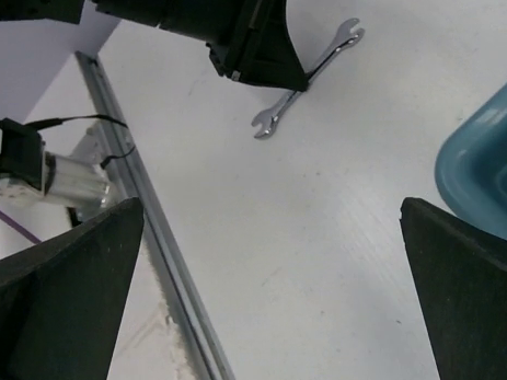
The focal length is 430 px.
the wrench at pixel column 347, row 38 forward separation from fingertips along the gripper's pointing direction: 275 mm
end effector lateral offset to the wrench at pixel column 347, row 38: 75 mm to the right
